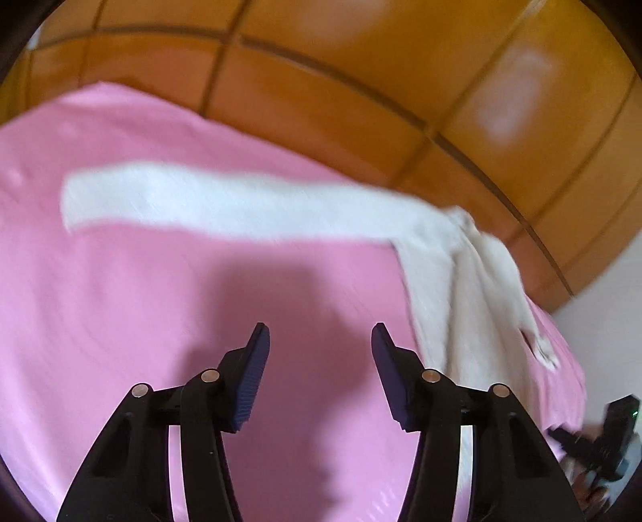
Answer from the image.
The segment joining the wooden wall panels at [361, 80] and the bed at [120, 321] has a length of 35.6 centimetres.
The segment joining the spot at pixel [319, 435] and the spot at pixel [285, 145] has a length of 35.3 centimetres.
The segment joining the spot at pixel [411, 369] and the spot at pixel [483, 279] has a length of 35.5 centimetres.
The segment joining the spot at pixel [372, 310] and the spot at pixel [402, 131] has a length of 25.9 centimetres.
